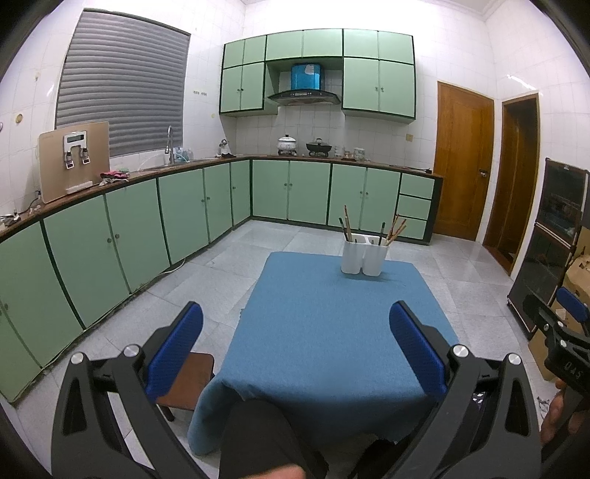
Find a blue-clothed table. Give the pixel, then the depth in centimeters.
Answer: (332, 331), 52 cm
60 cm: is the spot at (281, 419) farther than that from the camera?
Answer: no
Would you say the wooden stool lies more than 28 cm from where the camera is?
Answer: yes
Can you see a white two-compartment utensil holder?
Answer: yes
